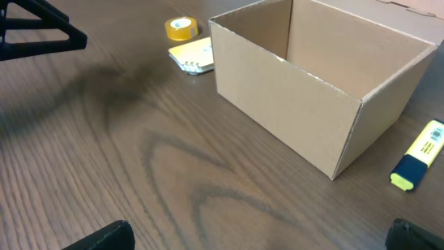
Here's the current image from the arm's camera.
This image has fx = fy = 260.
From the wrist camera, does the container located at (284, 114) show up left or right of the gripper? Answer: right
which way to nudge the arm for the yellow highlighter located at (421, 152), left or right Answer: right
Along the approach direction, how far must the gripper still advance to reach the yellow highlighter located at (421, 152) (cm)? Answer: about 17.2 centimetres
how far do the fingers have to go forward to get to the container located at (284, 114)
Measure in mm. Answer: about 185 millimetres
